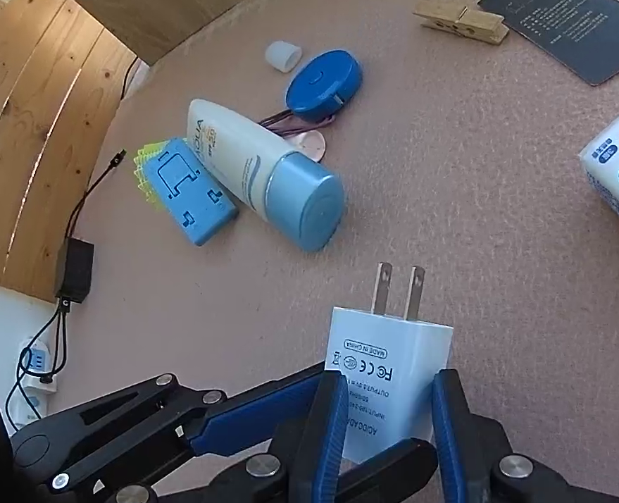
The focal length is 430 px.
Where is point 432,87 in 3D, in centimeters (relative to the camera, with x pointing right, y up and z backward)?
(6.0, 8.5, -20.7)

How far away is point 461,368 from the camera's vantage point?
0.155 m

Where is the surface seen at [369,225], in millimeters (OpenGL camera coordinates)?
(29, 12, -207)

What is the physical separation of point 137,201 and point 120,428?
32.8cm

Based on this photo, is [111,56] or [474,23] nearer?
[474,23]

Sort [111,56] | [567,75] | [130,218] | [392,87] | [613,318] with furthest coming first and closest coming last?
[111,56], [130,218], [392,87], [567,75], [613,318]

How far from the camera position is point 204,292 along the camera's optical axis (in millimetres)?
288

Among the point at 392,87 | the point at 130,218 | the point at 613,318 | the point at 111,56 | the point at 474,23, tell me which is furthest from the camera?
the point at 111,56

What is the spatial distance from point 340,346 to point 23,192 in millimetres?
597

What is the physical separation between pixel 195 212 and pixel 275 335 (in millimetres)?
106

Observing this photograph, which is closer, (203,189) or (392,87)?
(392,87)

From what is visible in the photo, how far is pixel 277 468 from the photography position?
7.8 centimetres

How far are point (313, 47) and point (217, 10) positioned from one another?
23.9cm

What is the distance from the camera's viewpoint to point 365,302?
196 millimetres

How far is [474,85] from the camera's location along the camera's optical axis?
18.9cm

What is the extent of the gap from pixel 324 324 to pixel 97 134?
1.883ft

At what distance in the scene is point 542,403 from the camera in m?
0.129

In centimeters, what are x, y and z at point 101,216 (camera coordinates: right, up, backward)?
(-26.4, 4.5, -50.3)

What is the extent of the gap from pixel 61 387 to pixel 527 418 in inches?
21.46

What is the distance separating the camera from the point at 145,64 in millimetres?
613

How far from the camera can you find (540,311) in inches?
5.51

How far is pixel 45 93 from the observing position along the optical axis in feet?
1.793

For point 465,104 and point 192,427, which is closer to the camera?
point 192,427
